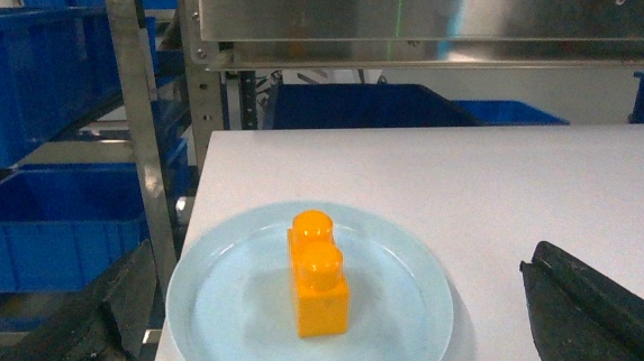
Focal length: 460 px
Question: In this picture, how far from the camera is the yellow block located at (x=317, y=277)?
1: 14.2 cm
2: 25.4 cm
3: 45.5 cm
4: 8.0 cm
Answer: 2

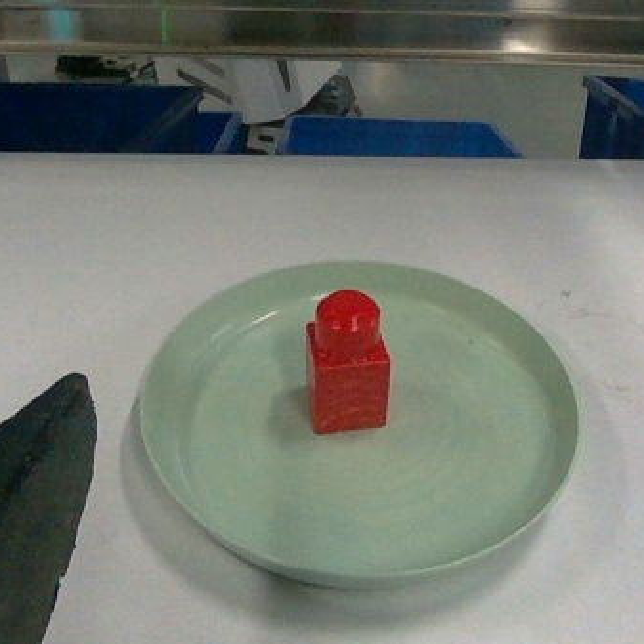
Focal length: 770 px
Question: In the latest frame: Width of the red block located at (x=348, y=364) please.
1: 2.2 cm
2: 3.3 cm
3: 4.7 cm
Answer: 2

